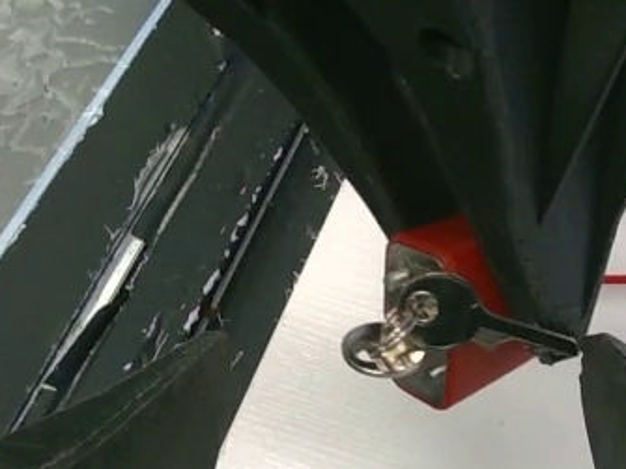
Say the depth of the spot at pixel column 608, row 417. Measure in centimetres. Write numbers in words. twelve centimetres
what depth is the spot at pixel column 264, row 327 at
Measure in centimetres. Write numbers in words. forty-two centimetres
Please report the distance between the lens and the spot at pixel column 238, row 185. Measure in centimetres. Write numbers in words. forty-five centimetres
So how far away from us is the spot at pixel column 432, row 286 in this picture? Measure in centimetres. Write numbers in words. thirteen centimetres
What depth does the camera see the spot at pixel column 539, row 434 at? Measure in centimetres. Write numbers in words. thirty-seven centimetres
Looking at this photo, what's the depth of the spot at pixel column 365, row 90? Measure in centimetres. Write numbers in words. thirteen centimetres
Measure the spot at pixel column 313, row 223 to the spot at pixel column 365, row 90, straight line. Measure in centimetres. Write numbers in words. thirty-two centimetres
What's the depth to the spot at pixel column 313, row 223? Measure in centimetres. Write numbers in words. forty-five centimetres
